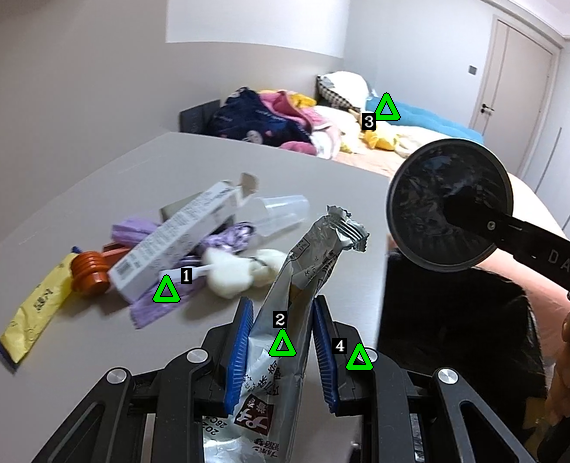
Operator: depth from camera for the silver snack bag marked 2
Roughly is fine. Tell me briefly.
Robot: About 0.11 m from the camera.
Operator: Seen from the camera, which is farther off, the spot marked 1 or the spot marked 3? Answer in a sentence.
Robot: The farther one is the spot marked 3.
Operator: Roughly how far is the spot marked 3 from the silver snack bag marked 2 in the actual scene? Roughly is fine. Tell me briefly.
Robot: About 2.03 m apart.
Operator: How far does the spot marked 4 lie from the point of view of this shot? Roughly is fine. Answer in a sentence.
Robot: It's about 0.07 m away.
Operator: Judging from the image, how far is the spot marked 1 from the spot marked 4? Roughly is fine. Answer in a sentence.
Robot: I get 0.19 m.
